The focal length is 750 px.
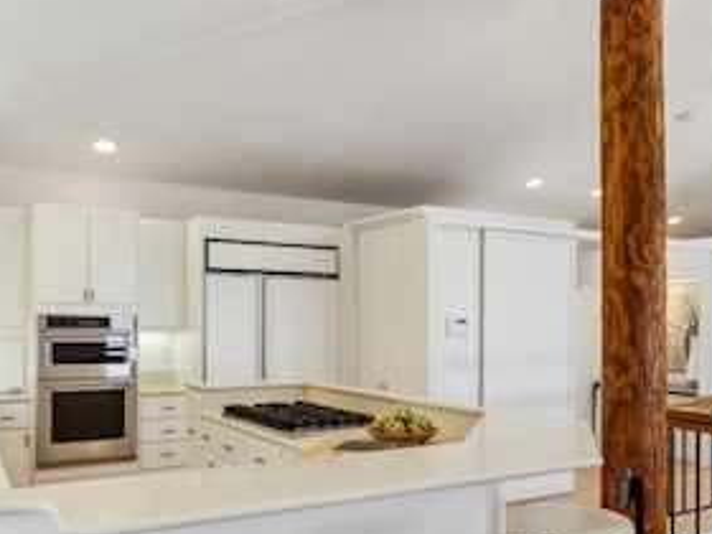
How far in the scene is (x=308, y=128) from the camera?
18.0 ft

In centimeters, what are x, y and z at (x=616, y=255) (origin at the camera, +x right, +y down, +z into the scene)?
(125, -5, 352)

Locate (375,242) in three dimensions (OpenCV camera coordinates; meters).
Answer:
(0.16, -0.18, 6.00)

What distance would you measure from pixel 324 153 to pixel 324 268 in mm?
954

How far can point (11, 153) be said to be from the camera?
5.48m

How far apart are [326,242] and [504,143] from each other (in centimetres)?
167

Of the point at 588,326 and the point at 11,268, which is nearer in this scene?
the point at 11,268

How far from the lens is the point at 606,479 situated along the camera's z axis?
3514 mm

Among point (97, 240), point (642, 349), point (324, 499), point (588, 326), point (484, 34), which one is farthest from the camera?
point (588, 326)

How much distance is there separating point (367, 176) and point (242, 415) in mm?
2817

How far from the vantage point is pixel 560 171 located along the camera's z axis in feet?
22.5

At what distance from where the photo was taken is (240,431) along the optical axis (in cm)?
415

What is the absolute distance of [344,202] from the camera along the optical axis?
7.12m

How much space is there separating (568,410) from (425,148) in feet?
7.90

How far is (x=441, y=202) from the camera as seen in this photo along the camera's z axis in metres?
7.16

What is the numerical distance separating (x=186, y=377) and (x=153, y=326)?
0.49 m

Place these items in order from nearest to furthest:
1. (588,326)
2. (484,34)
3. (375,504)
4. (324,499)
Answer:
(324,499) < (375,504) < (484,34) < (588,326)

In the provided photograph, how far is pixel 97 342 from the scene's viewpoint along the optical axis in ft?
17.5

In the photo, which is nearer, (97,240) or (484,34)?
(484,34)

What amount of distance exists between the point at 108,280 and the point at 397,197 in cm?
283

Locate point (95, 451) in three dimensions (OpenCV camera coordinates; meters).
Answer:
(-1.81, 1.30, 5.21)

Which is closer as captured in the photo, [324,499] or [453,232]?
[324,499]

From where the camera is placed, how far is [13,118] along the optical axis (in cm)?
496
